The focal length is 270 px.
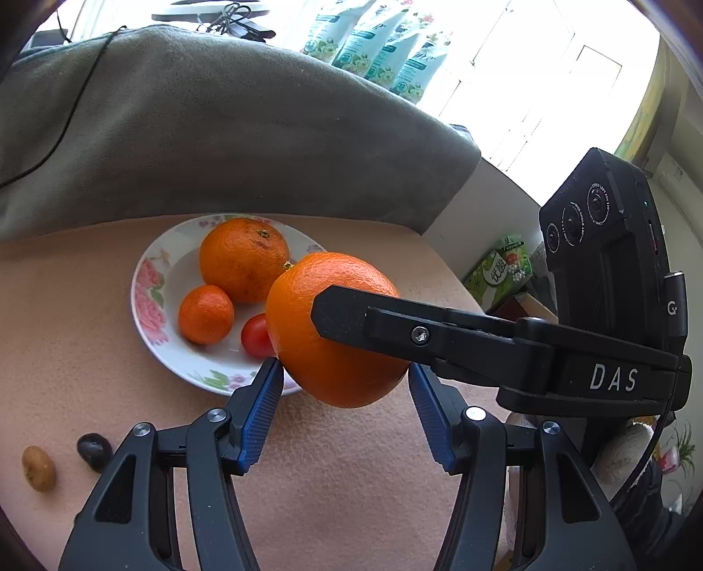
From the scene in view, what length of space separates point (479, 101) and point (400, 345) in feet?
5.585

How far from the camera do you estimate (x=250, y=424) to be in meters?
0.071

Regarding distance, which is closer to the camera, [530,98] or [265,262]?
[265,262]

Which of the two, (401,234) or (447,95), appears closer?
(401,234)

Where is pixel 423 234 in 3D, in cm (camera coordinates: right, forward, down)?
(14.3, 48.4, -10.8)

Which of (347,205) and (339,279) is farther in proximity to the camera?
(347,205)

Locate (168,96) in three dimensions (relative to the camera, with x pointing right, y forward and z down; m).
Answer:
(-0.132, 0.128, -0.145)

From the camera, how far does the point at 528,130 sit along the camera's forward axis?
1327 millimetres

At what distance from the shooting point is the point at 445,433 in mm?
70

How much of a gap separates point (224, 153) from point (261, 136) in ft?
0.119

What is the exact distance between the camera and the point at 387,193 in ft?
1.140

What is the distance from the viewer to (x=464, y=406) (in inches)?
3.10

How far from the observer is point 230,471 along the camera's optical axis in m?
0.059

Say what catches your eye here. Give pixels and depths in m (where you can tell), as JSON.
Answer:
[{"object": "brown fruit", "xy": [38, 468]}, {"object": "grey blanket", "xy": [220, 132], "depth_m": 0.179}, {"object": "peach cloth", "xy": [66, 330]}, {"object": "cherry tomato", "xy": [257, 336], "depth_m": 0.173}, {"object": "small mandarin", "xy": [205, 314], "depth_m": 0.157}, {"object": "big smooth orange", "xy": [331, 372], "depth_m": 0.099}]

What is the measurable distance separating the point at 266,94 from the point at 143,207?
0.496 feet

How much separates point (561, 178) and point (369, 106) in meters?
2.009

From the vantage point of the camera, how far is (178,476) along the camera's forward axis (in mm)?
108

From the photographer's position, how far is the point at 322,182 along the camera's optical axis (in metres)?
0.289
